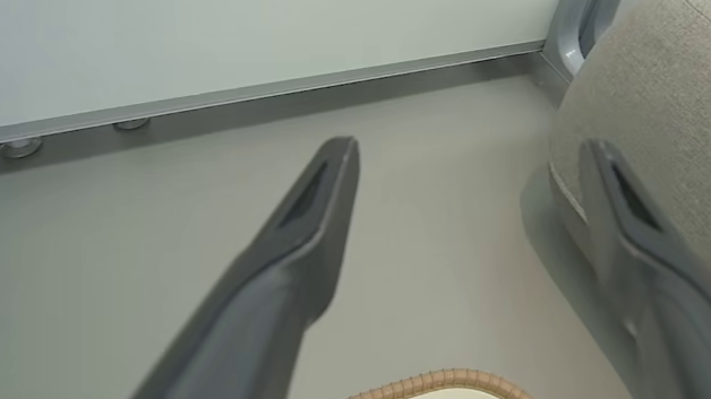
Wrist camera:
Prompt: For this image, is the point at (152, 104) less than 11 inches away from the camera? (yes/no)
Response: no

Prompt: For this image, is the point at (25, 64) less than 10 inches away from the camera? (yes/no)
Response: no

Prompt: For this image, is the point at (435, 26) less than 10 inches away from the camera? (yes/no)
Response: no

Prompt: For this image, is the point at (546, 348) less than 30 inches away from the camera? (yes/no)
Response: yes

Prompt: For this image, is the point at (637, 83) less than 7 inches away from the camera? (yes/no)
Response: no

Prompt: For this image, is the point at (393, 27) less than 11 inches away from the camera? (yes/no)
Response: no

